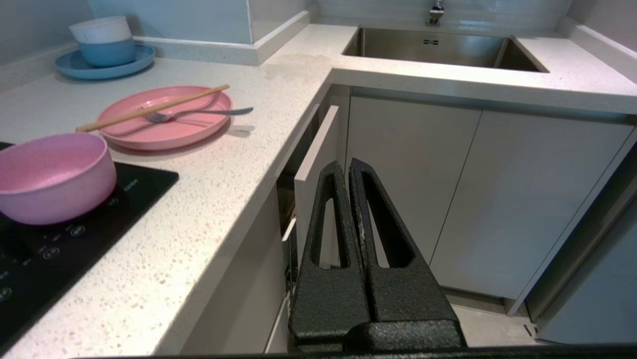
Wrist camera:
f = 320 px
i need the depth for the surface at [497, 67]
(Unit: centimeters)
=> 111.1 cm
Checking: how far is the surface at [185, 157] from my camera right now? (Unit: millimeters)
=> 457 mm
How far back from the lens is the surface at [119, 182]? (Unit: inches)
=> 15.5 in
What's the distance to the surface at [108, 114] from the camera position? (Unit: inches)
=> 19.9 in
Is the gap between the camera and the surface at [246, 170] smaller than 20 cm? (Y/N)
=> N
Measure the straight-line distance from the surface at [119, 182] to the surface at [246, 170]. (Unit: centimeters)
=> 15.3 cm
